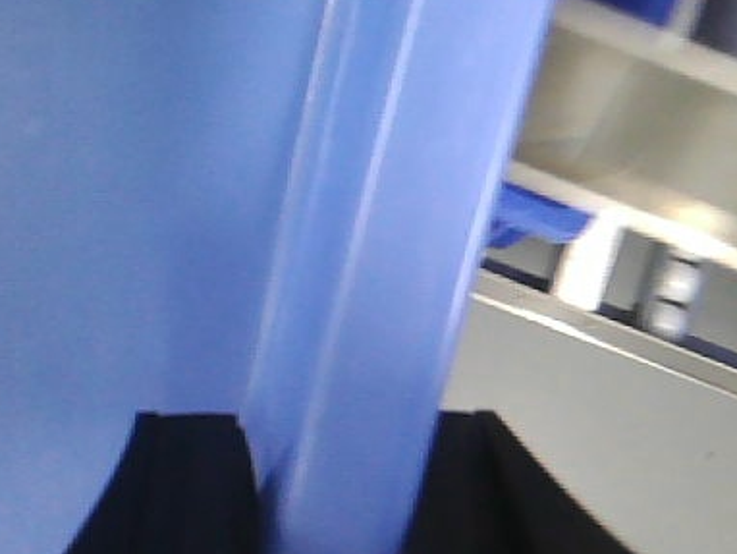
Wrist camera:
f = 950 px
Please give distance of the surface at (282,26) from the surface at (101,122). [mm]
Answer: ~33 mm
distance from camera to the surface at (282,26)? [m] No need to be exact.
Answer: ~0.15 m
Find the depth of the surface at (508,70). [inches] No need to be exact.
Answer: ~4 in
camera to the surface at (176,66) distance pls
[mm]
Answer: ~149 mm
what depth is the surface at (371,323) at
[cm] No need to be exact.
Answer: ~10 cm
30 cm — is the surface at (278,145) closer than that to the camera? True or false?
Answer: True
